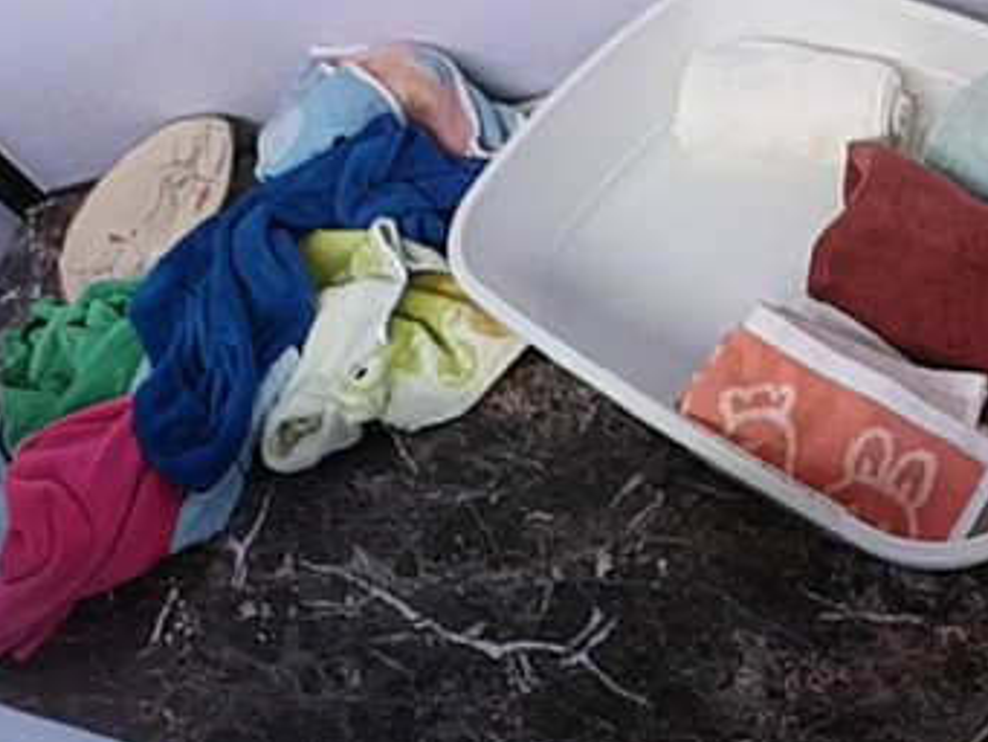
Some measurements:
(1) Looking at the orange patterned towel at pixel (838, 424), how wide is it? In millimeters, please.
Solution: I'd say 56 millimeters.
